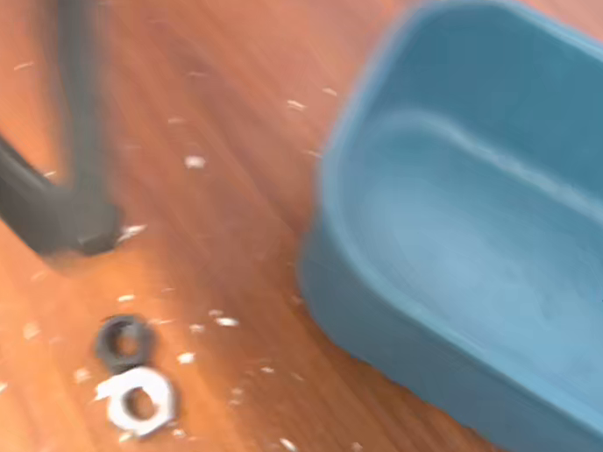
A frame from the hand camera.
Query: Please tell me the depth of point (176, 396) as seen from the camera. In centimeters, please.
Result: It's roughly 23.9 centimeters from the lens.
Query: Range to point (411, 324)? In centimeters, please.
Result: Roughly 21.1 centimeters from the viewpoint.
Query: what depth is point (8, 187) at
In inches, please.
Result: I'd say 4.3 inches.
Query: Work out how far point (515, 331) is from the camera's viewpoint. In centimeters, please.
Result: Point (515, 331) sits about 30.7 centimeters away.
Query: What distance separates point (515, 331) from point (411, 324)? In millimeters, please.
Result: The distance is about 114 millimeters.
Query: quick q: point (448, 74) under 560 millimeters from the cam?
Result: Yep.
